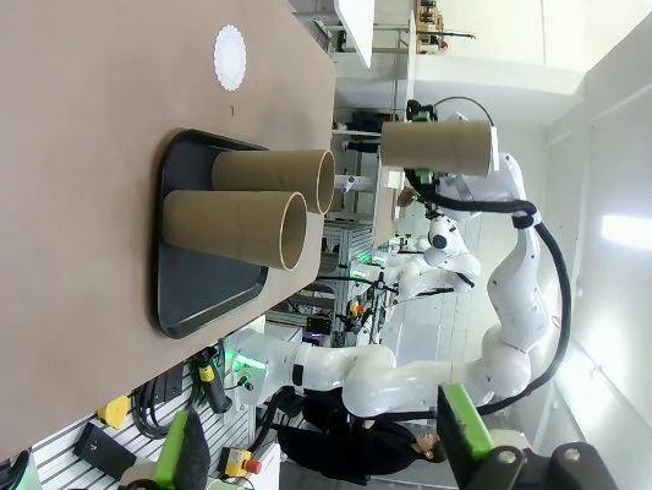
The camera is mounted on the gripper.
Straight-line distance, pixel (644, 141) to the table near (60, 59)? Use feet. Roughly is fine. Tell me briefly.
The distance is about 11 ft.

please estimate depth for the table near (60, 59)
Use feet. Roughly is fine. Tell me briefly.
The table near (60, 59) sits about 1 ft away.

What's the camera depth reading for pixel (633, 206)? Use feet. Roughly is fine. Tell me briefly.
Around 9 ft.

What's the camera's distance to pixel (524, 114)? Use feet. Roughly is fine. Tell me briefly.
Its depth is about 14 ft.

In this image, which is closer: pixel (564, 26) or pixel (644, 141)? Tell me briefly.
That would be pixel (644, 141).

